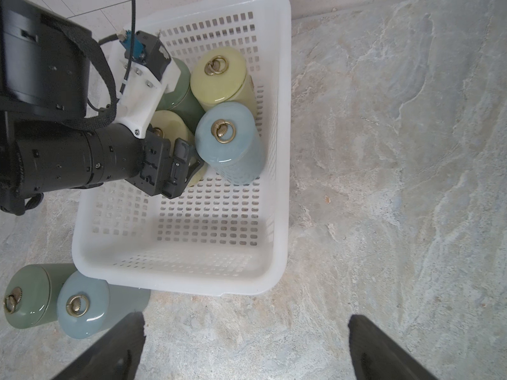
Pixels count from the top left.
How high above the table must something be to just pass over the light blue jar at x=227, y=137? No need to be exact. 10 cm
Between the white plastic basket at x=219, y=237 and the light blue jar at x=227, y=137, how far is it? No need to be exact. 15 cm
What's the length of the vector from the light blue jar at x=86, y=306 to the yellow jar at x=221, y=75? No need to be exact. 32 cm
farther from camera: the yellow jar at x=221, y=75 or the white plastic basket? the white plastic basket
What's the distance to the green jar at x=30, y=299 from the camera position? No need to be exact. 29 cm
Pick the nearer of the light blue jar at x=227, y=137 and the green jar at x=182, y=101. the light blue jar
